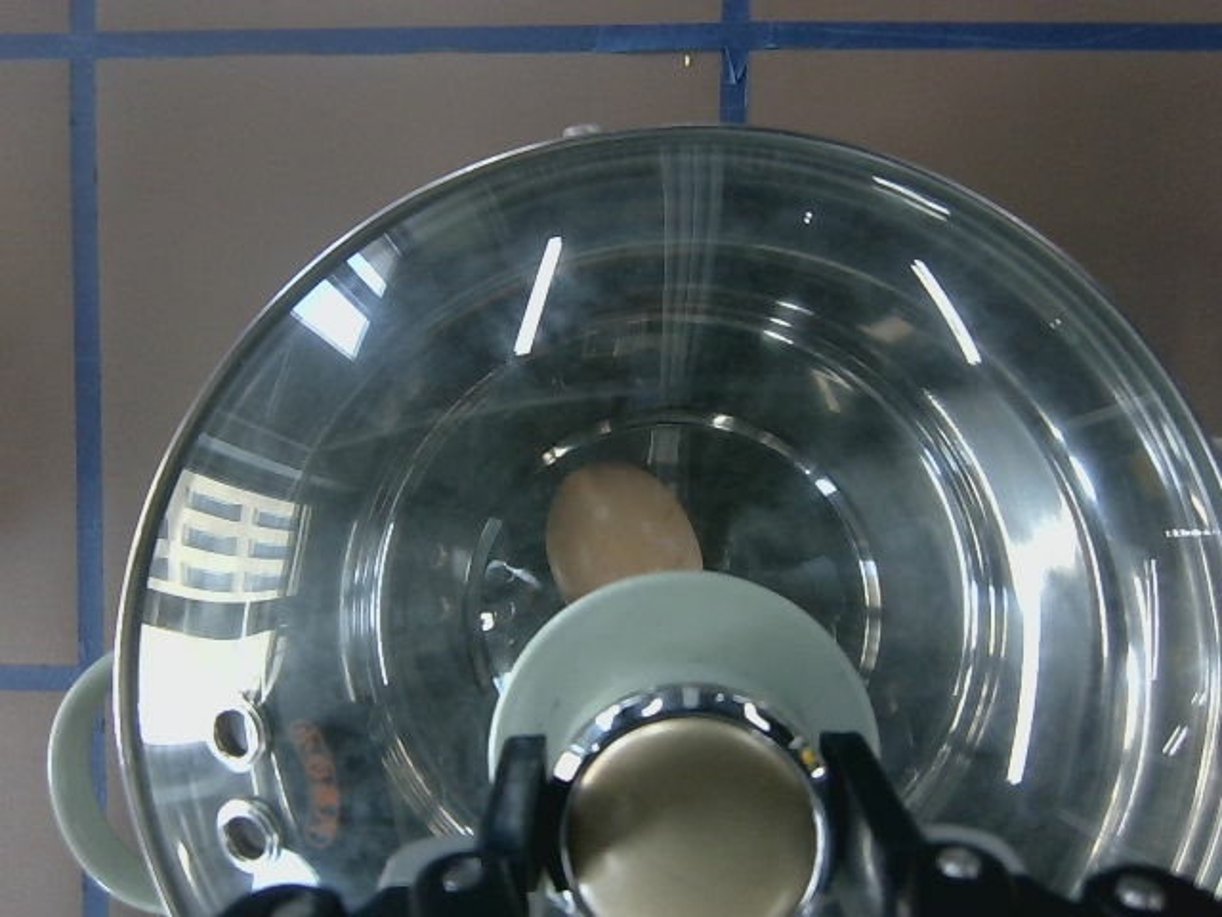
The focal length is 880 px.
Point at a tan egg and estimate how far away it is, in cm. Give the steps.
Position in the image: (617, 526)
Edges: (546, 541), (681, 507)
Apparent span = sqrt((681 - 546)^2 + (541 - 507)^2) = 139 px
Physical span: about 4.2 cm
Depth = focal length * physical span / apparent span = 880 * 4.2 / 139 = 26.6 cm
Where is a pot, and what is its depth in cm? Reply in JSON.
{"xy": [905, 425], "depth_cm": 25.5}
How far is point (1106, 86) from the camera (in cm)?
31.8
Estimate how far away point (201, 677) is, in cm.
19.8
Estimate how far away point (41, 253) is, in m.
0.330
